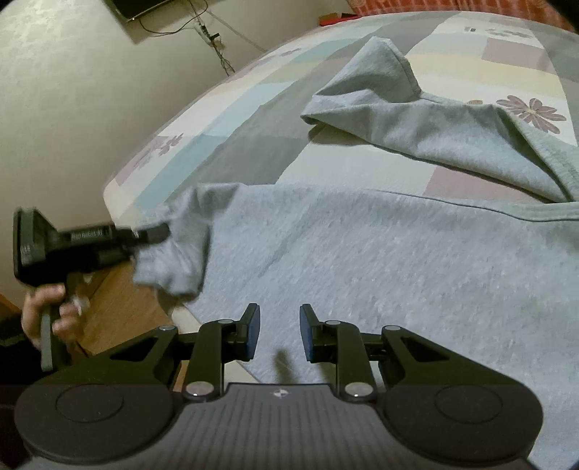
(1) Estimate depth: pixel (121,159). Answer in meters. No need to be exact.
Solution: 1.29
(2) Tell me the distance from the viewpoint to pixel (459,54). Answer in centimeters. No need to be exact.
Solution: 34
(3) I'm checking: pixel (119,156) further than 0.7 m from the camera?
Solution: Yes
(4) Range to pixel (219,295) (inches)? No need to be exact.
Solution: 10
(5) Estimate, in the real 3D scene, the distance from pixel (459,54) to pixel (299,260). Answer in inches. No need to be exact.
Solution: 21
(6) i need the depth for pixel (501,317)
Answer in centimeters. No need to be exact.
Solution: 13
